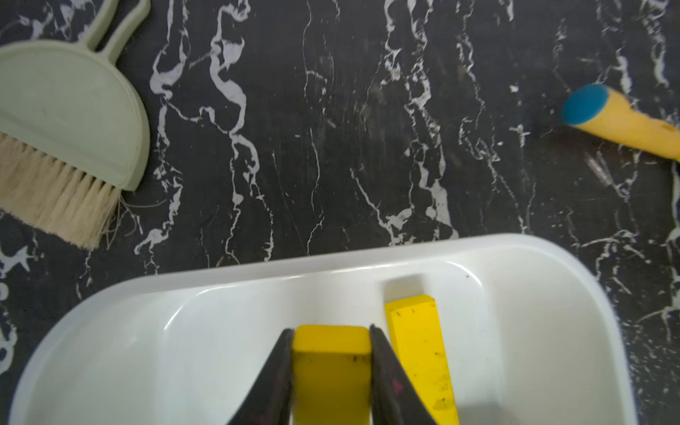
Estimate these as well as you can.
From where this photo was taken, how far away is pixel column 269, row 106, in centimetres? 16.5 centimetres
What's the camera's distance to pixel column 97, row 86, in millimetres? 151 millimetres
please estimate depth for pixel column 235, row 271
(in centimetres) 9.2 centimetres
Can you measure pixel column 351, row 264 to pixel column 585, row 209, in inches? 7.9 inches
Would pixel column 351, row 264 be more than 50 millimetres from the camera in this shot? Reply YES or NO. YES
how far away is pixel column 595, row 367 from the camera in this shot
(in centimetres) 10.6 centimetres
